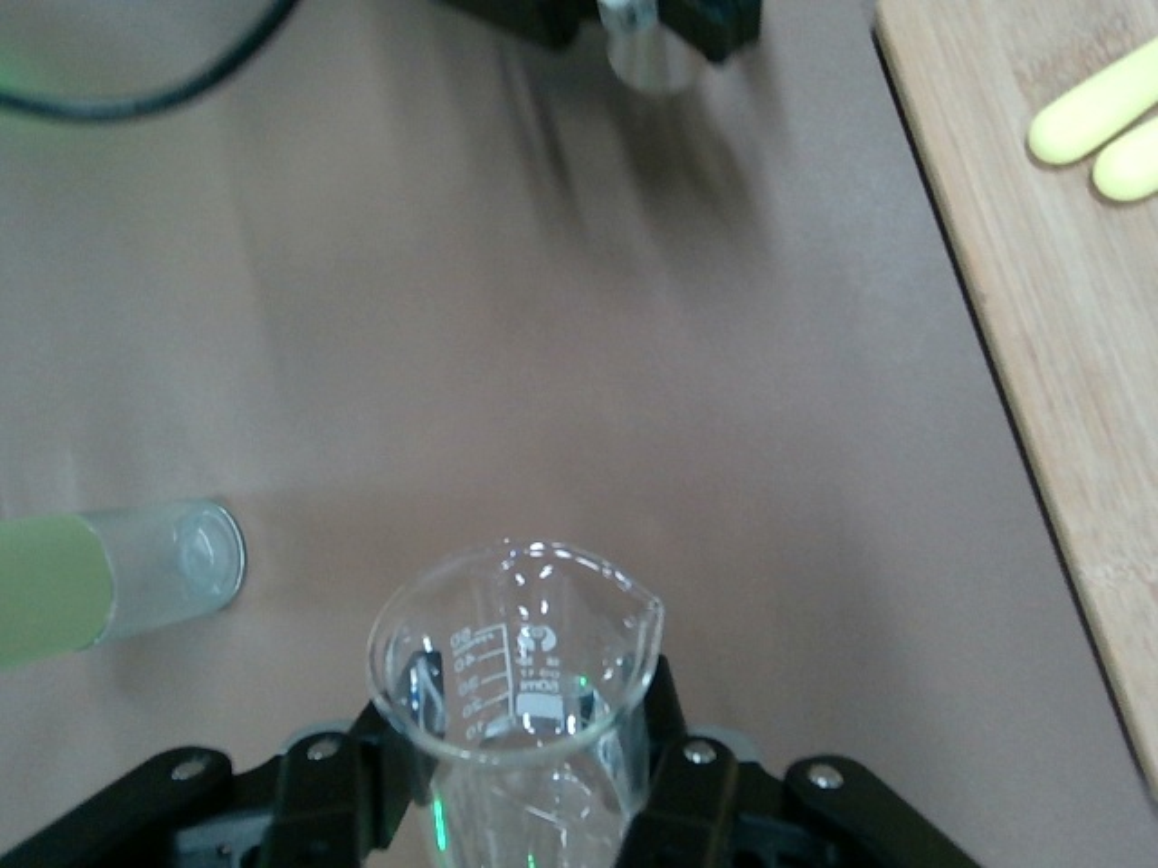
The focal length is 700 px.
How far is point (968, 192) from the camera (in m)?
0.264
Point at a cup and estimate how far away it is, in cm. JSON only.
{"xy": [85, 577], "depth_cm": 34.0}
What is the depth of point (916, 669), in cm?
29.0
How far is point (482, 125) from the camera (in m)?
0.360
